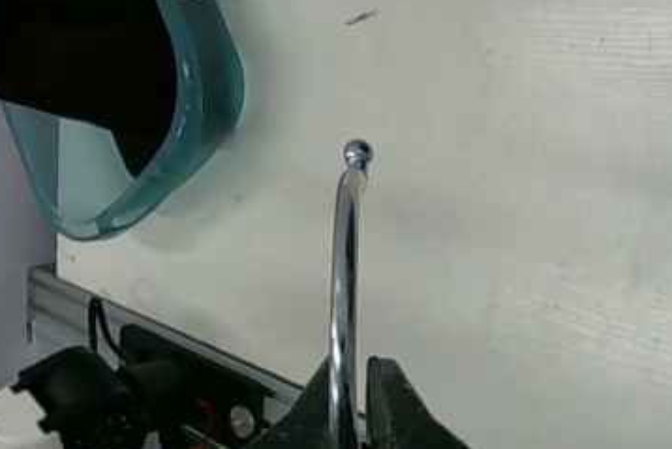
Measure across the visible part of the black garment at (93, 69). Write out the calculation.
True size: about 12.5 cm
Opposite edges: (13, 101), (169, 40)
Apparent size = sqrt((169 - 13)^2 + (101 - 40)^2) = 168 px
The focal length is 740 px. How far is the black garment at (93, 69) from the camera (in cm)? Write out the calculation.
Depth = focal length * true size / apparent size = 740 * 12.5 / 168 = 55.1 cm
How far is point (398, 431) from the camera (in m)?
0.10
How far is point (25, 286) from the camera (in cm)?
85.7
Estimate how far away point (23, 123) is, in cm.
68.7
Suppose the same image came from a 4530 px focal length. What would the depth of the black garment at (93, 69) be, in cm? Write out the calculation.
Depth = focal length * true size / apparent size = 4530 * 12.5 / 168 = 337.1 cm
